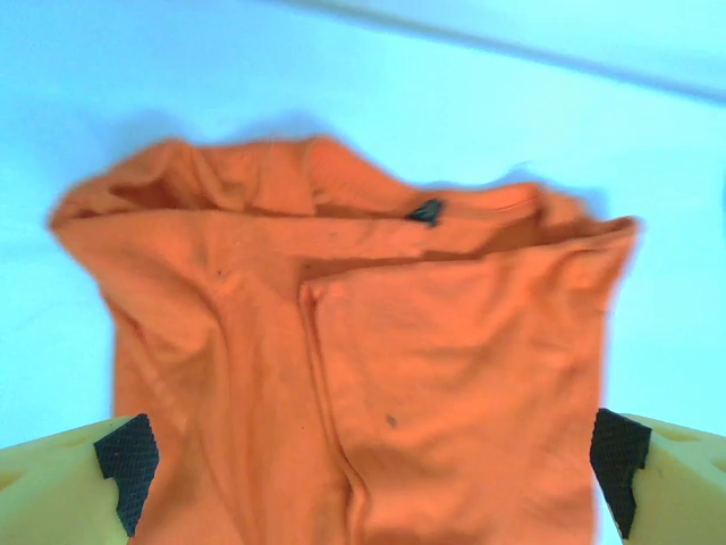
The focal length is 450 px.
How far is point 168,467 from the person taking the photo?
0.188 meters

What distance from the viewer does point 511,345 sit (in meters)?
0.252

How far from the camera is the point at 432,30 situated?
255 millimetres

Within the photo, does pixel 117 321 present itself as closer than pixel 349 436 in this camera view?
Yes

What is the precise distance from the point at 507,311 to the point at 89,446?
0.220m

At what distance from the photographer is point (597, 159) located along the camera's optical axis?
11.51 inches

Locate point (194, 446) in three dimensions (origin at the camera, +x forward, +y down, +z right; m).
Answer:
(0.192, 0.076, -0.073)

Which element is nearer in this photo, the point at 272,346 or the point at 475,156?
the point at 272,346

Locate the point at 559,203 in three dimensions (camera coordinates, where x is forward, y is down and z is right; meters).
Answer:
(0.277, -0.042, 0.122)

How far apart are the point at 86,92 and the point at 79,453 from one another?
0.572 ft

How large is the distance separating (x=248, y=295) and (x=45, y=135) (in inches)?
4.20

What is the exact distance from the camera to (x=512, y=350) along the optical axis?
25.2cm

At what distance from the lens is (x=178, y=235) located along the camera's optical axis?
19.4 cm

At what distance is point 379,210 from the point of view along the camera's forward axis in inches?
9.23

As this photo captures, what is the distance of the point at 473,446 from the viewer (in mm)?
240

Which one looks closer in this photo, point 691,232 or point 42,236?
point 42,236

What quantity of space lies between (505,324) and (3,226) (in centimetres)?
24.2

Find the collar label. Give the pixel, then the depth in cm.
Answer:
(425,209), 23.9 cm
